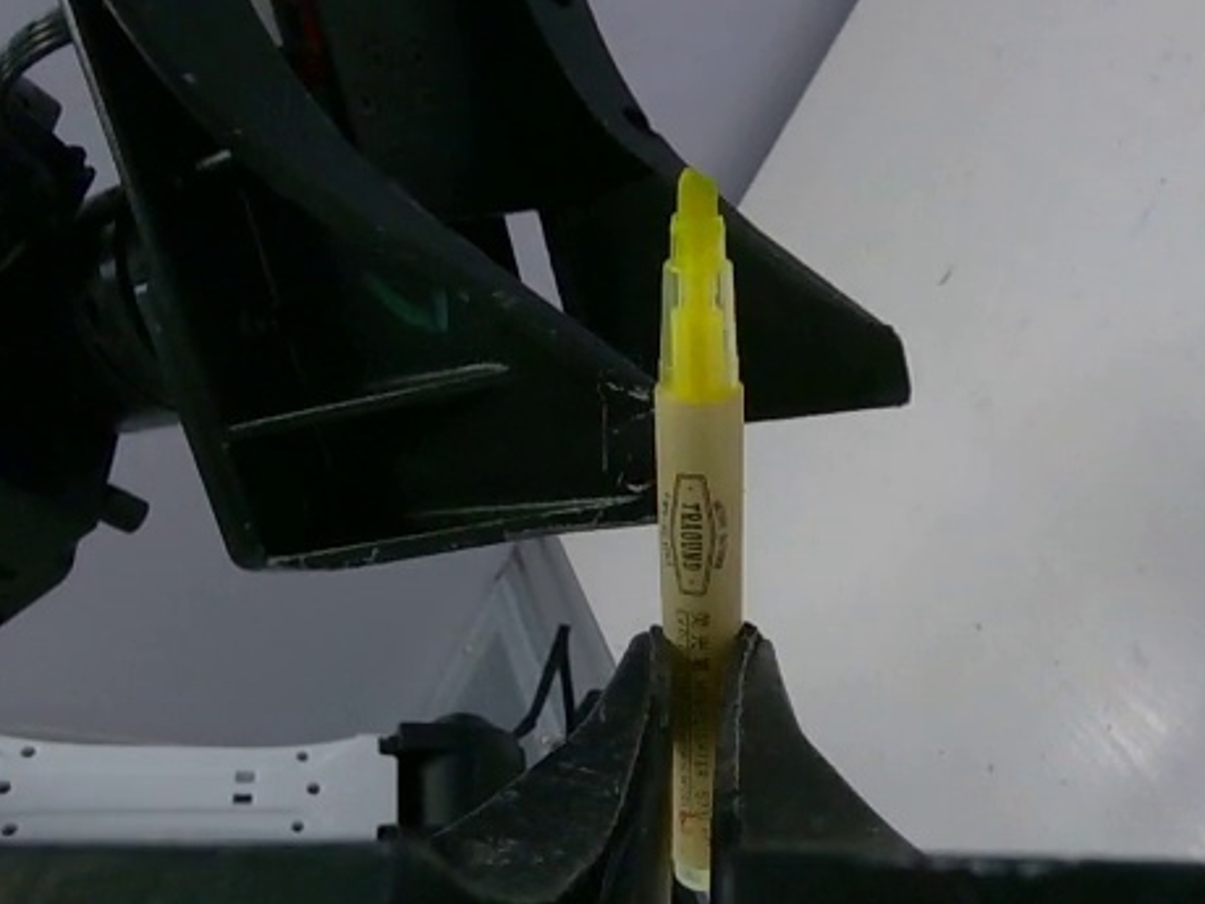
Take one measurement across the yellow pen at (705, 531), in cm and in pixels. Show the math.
Actual size ≈ 1.0 cm
Opposite edges: (661, 531), (742, 531)
Apparent size = 742 − 661 = 81 px
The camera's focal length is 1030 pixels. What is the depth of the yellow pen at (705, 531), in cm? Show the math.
Depth = focal length × actual size ÷ apparent size = 1030 × 1.0 ÷ 81 = 12.7 cm
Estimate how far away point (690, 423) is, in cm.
12.1
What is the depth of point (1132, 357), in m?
0.413
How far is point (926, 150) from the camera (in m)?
0.549
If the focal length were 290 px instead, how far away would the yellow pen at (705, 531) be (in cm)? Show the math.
Depth = focal length × actual size ÷ apparent size = 290 × 1.0 ÷ 81 = 3.6 cm
